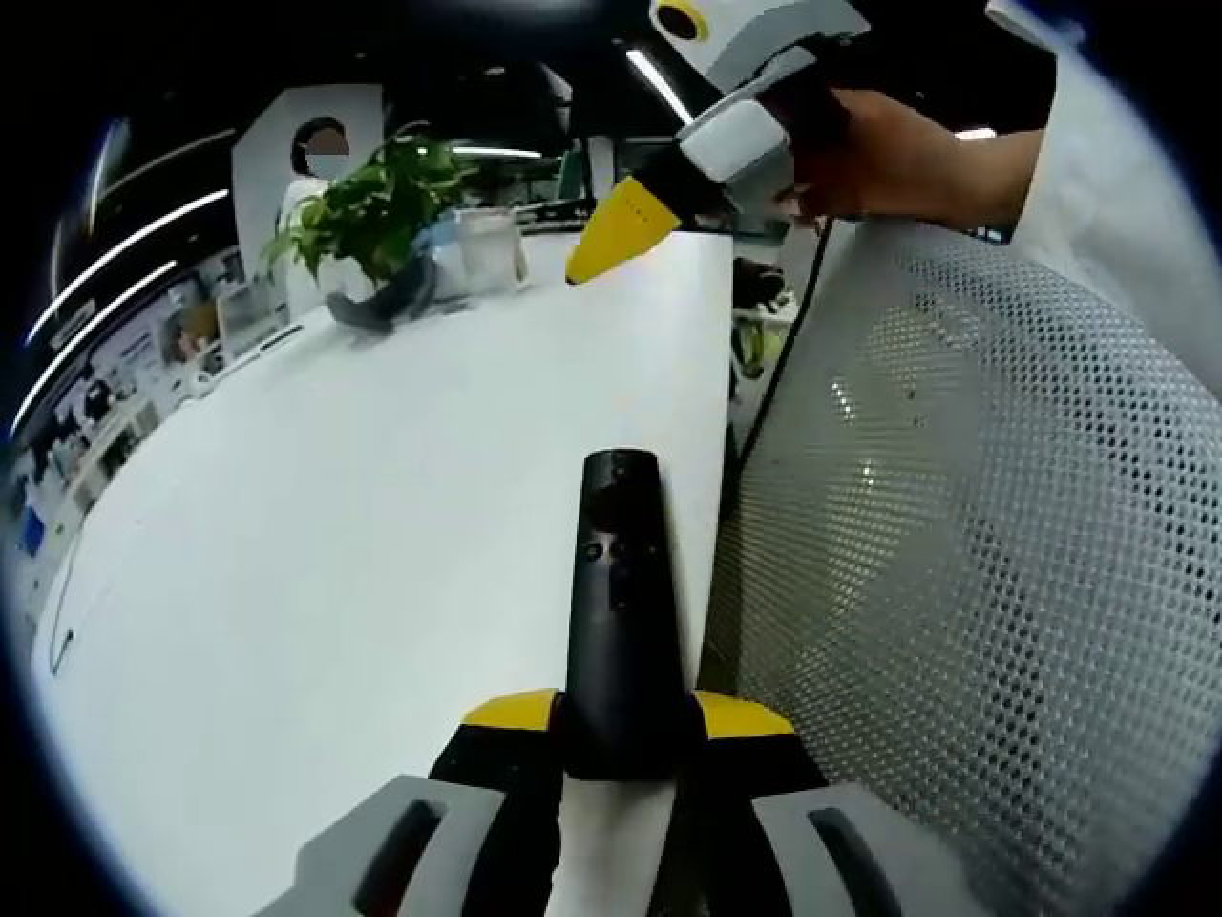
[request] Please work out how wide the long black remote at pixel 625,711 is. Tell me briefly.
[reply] Close to 0.033 m.
